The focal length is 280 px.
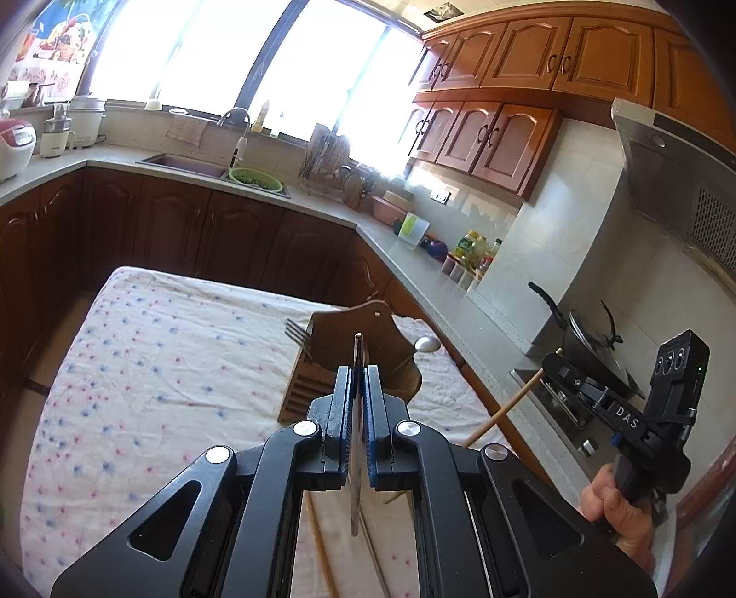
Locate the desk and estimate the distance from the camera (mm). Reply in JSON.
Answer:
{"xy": [152, 368], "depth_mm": 309}

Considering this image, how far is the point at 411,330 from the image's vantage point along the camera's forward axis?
2.369ft

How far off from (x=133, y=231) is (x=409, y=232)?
1337 mm

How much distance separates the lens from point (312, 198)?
57.61 inches

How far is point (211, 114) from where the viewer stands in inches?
53.87

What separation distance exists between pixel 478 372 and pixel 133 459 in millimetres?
681

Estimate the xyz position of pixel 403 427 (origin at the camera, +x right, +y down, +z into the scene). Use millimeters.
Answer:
(15, 37, 78)

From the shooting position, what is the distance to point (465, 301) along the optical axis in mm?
1012

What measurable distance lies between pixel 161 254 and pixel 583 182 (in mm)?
1761

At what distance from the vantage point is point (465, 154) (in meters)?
1.132

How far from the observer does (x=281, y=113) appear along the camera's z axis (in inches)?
57.24

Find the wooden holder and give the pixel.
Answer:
(363, 340)

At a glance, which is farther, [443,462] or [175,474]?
[175,474]

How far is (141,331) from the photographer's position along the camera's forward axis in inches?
13.67

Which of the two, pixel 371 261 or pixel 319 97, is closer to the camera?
pixel 371 261

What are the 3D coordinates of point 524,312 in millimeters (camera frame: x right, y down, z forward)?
(581, 35, 847)

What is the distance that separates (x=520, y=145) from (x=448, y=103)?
2.178ft

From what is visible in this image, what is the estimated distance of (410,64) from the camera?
1.495m

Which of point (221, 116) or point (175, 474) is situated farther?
point (221, 116)
